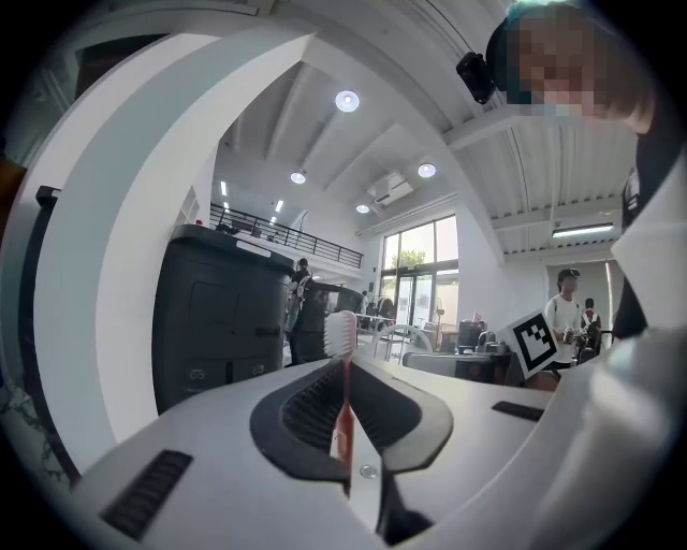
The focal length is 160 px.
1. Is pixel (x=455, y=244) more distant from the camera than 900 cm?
No.
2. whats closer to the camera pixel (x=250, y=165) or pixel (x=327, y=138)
Pixel (x=327, y=138).
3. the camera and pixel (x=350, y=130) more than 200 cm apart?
Yes.
